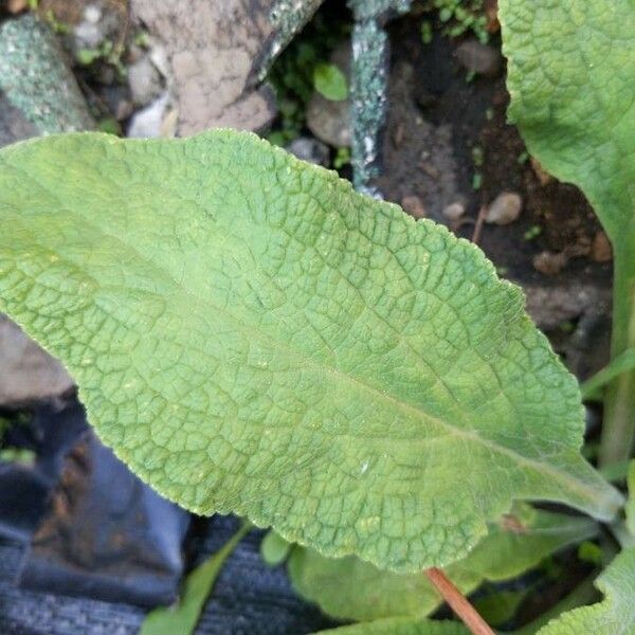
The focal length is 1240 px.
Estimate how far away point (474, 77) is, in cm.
51.9
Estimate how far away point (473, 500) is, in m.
0.43
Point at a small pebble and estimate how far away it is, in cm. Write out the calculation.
Location: (479, 58)
Endpoints: (456, 49), (500, 67)
Apparent size = √((500 - 456)² + (67 - 49)²) = 48 px
Physical size ≈ 1.9 cm
Distance = focal length · physical size / apparent size = 1240 · 1.9 / 48 = 49.1 cm
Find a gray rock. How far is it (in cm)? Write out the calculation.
Location: (144, 82)
Endpoints: (143, 56), (145, 105)
Apparent size = √((145 - 143)² + (105 - 56)²) = 49 px
Physical size ≈ 2.2 cm
Distance = focal length · physical size / apparent size = 1240 · 2.2 / 49 = 55.7 cm
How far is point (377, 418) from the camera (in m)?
0.42
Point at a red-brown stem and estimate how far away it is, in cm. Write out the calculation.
Location: (458, 602)
Endpoints: (429, 569), (486, 634)
Apparent size = √((486 - 429)² + (634 - 569)²) = 86 px
Physical size ≈ 3.1 cm
Distance = focal length · physical size / apparent size = 1240 · 3.1 / 86 = 44.7 cm
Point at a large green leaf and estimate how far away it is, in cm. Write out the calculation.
Location: (416, 590)
Endpoints: (304, 596), (596, 530)
Apparent size = √((596 - 304)² + (596 - 530)²) = 299 px
Physical size ≈ 12.5 cm
Distance = focal length · physical size / apparent size = 1240 · 12.5 / 299 = 51.8 cm
